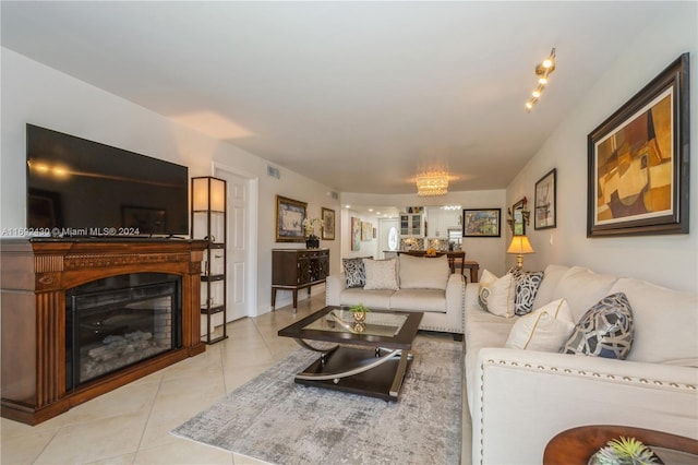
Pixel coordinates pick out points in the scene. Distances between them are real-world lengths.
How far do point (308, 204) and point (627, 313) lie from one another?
5.45m

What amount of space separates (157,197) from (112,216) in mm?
458

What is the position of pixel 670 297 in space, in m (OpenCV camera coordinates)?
(1.40, 0.28, 1.40)

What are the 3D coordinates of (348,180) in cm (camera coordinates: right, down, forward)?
(-1, -108, 667)

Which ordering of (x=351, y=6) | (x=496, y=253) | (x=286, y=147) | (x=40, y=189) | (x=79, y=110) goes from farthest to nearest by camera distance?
(x=496, y=253) → (x=286, y=147) → (x=79, y=110) → (x=40, y=189) → (x=351, y=6)

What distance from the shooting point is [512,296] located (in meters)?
2.92

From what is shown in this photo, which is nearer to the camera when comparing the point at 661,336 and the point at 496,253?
the point at 661,336

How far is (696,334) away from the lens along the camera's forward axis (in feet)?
4.10

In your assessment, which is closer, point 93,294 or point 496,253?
point 93,294

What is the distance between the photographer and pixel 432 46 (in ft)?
6.66

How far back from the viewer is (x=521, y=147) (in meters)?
4.29

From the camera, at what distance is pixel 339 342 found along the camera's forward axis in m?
2.30

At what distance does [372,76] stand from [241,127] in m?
1.78

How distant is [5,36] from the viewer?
202 cm

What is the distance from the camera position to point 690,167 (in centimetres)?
153

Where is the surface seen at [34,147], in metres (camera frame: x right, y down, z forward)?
(-2.11, -0.57, 2.16)

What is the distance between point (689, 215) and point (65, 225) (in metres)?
3.78

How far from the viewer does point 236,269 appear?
4.54 metres

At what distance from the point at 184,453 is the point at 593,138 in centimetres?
352

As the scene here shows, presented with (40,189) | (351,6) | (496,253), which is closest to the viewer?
(351,6)

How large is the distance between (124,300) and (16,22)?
1.93m

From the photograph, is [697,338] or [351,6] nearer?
[697,338]

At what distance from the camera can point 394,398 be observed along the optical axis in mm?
2201
